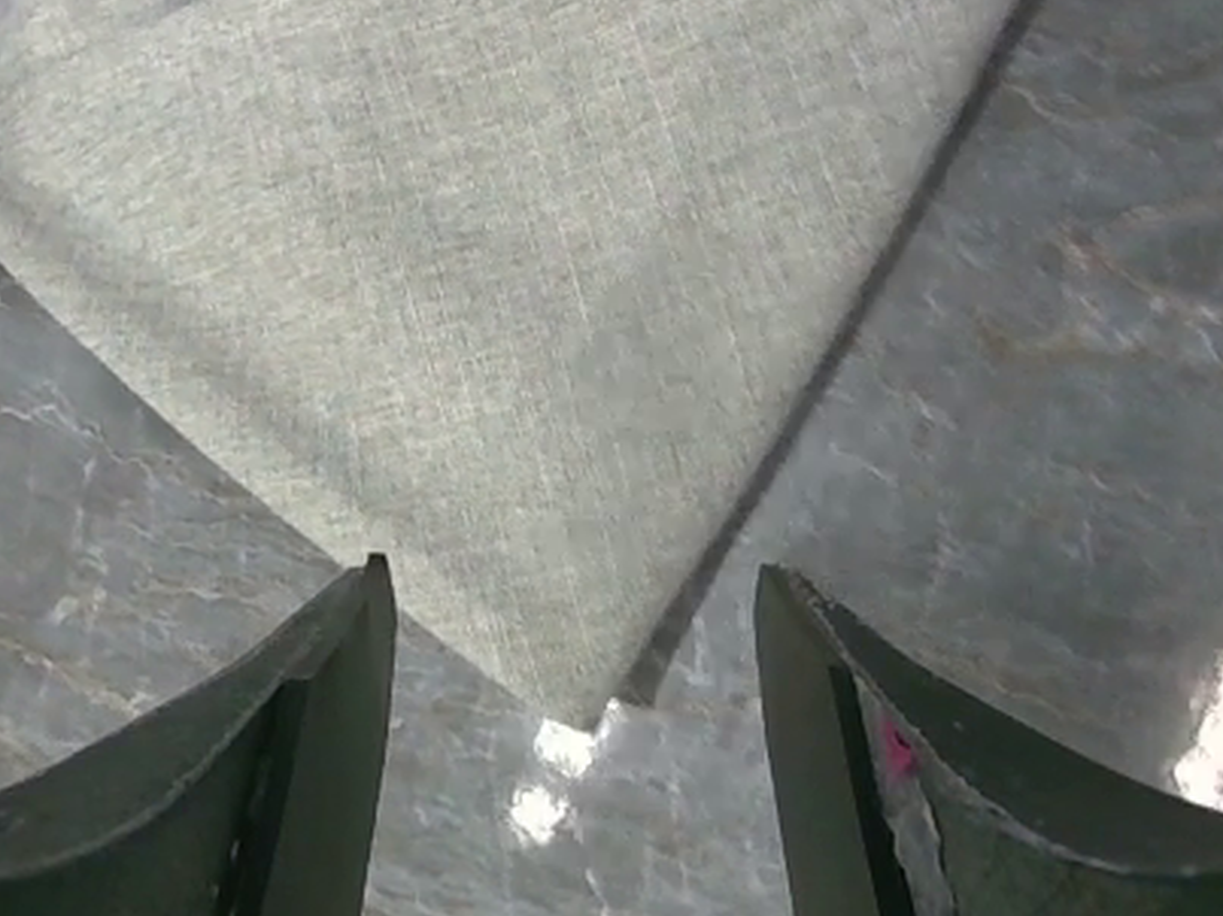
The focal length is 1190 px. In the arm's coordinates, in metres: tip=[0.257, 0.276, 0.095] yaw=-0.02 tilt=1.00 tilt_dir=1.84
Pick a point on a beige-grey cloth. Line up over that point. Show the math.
Beige-grey cloth: at (477, 204)
Spot straight below the gripper: (752, 570)
Error right in the picture ≈ -0.046 m
Error up in the picture ≈ 0.070 m
Picture right, in the arm's axes = (cos(yaw), sin(yaw)) = (cos(-0.02), sin(-0.02)) = (1.000, -0.020)
Picture up, in the arm's axes = (-sin(yaw), cos(yaw)) = (0.020, 1.000)
Move = error right * picture right + error up * picture up = -0.046 * (1.000, -0.020) + 0.070 * (0.020, 1.000) = (-0.045, 0.071) m
New position = tip + move = (0.257, 0.276) + (-0.045, 0.071) = (0.212, 0.347) m
Length of the move = sqrt((-0.045)^2 + 0.071^2) = 0.084 m
Lined up before the move (within 0.02 m)? 0.084 >= 0.02, so no
